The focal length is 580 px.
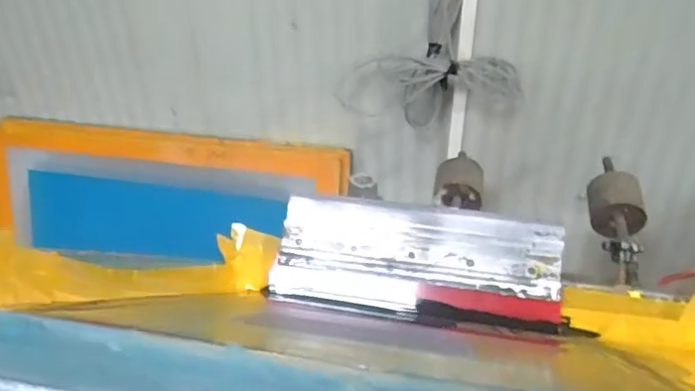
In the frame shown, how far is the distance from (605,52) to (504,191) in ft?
1.032

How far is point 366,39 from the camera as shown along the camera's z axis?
3.499ft

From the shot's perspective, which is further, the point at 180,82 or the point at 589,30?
the point at 180,82

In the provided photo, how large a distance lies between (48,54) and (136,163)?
0.984ft

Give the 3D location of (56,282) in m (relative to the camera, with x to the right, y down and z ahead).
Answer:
(-0.189, 0.056, 0.376)

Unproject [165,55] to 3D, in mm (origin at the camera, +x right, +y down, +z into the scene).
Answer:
(-369, -284, 1173)

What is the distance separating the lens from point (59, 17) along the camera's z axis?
1.199 m

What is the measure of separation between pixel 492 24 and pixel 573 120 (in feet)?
0.778

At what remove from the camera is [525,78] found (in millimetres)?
1028

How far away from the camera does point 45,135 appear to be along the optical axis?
1.282 m

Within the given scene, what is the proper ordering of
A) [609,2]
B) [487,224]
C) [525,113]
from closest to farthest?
[487,224] < [609,2] < [525,113]

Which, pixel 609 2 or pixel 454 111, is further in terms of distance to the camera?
pixel 454 111

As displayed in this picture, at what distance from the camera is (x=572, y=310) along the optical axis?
2.208 ft

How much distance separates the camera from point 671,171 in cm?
107.0

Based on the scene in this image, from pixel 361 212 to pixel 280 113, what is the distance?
50.9 centimetres

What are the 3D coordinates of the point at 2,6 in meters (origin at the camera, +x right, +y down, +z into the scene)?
(-0.726, -0.398, 1.220)

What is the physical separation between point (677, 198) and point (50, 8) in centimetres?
130.2

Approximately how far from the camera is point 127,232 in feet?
4.288

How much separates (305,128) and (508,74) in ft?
1.321

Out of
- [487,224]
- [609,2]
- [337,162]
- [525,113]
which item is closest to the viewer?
[487,224]

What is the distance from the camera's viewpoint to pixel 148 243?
1305 mm

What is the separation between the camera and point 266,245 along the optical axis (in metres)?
0.735

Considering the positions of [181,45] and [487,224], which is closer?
[487,224]
